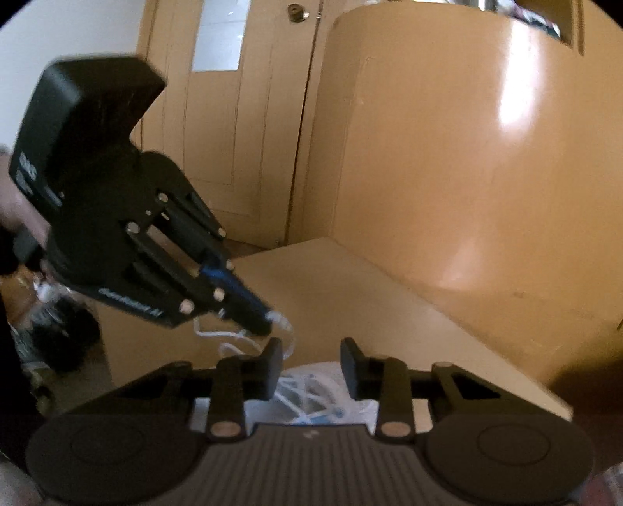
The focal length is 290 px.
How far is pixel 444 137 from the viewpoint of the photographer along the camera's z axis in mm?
441

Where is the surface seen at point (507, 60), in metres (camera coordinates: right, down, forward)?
(0.333, -0.361, 0.308)

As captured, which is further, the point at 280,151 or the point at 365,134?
the point at 280,151

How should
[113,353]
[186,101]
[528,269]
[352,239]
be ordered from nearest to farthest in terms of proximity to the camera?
1. [113,353]
2. [528,269]
3. [352,239]
4. [186,101]

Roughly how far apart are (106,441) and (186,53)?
1212 mm

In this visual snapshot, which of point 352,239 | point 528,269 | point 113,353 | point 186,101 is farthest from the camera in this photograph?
point 186,101

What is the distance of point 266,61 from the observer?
79.9 cm

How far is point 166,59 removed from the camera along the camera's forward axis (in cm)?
80.1

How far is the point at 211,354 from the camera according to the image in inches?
13.40

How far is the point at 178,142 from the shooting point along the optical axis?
38.35 inches

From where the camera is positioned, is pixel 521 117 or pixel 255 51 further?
pixel 255 51

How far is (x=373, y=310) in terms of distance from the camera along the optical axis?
482 millimetres

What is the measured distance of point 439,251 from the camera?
0.529 m

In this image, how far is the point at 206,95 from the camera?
872 millimetres

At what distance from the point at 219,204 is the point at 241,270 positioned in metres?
0.681

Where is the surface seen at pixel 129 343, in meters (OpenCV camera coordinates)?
(-0.235, 0.092, 0.321)

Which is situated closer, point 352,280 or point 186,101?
point 352,280

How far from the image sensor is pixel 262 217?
1099mm

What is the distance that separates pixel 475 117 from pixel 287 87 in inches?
26.69

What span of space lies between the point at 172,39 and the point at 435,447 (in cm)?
130.1

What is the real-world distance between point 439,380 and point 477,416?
2.2 centimetres

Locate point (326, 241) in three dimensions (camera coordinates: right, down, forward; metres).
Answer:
(0.037, -0.071, 0.667)

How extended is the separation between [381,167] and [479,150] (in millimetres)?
197
